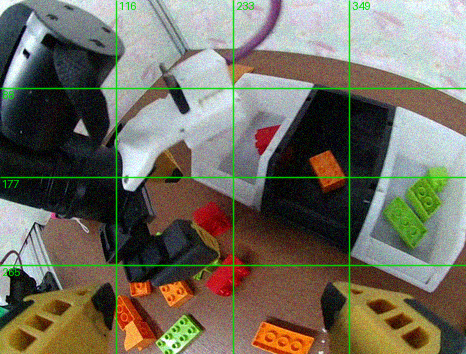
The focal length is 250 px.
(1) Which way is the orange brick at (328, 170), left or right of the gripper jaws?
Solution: Right
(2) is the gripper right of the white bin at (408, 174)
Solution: No
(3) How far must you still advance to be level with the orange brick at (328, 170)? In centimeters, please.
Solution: 20.6 centimeters
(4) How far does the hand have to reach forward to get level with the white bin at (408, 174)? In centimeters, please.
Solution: 17.4 centimeters
